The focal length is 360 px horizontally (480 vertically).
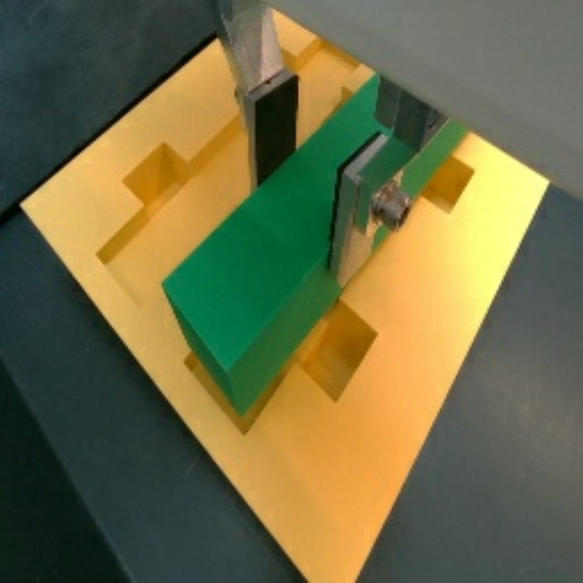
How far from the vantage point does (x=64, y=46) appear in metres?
0.281

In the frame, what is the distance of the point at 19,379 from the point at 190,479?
0.402 ft

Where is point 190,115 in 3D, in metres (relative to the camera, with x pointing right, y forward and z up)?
(-0.062, 0.233, 0.088)

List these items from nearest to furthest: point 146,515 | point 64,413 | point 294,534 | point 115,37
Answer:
1. point 294,534
2. point 146,515
3. point 64,413
4. point 115,37

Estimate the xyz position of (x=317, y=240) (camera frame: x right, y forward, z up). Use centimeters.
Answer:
(1.2, 13.4, 1.5)

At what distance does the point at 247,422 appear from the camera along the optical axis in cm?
16.2

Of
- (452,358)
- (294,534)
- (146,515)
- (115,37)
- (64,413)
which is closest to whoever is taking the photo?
(294,534)

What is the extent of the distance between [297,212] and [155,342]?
8.3 centimetres

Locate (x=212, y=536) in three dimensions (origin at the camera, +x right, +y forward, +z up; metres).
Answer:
(-0.037, 0.183, -0.094)

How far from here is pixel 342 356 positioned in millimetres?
194

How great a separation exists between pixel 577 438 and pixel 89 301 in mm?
303

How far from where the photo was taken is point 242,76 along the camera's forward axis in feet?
0.412

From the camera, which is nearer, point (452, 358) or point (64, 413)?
point (452, 358)

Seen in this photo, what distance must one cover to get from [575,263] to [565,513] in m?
0.128

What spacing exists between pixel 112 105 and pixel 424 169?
26.2cm

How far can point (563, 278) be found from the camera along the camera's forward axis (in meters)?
0.235

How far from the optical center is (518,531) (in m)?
0.179

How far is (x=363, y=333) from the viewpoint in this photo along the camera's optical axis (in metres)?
0.176

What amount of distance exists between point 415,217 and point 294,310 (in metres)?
0.097

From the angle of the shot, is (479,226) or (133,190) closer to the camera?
(479,226)

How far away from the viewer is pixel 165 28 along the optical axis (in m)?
0.323

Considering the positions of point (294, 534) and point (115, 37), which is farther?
point (115, 37)

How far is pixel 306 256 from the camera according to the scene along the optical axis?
131mm
